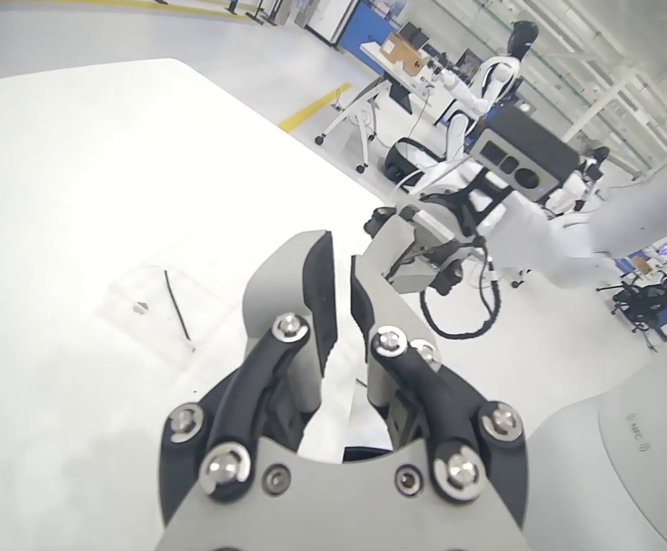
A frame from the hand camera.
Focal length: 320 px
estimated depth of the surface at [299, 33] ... 4774 mm
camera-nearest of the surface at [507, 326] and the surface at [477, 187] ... the surface at [477, 187]
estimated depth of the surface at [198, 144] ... 532 mm
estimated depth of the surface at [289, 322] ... 89 mm
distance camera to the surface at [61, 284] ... 285 mm
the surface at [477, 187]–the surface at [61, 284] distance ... 390 mm
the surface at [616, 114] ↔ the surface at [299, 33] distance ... 5164 mm
